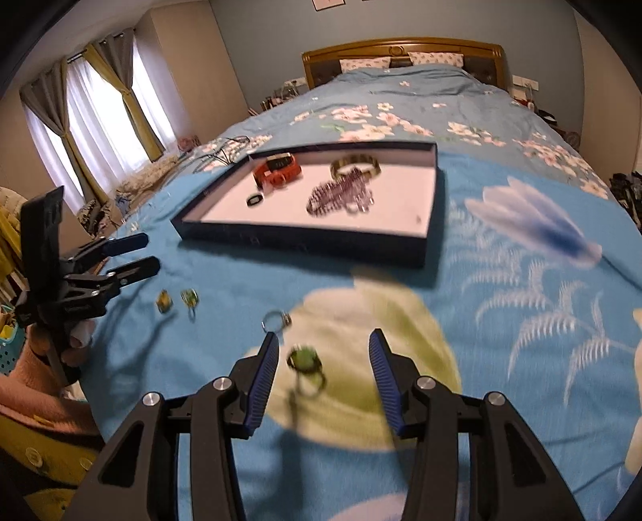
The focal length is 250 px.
Which is farther away in this picture, the surface at x=356, y=472 or the surface at x=251, y=85?
the surface at x=251, y=85
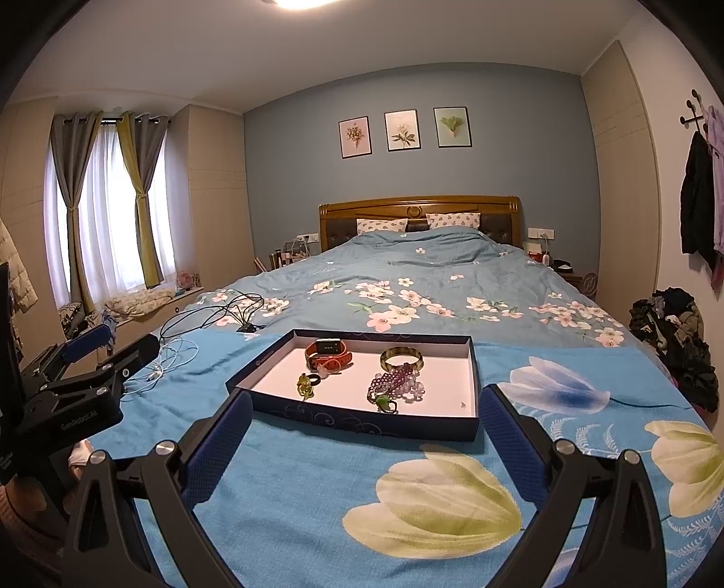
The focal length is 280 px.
Which is farther away in this picture, the surface at x=237, y=210 or the surface at x=456, y=124?
the surface at x=237, y=210
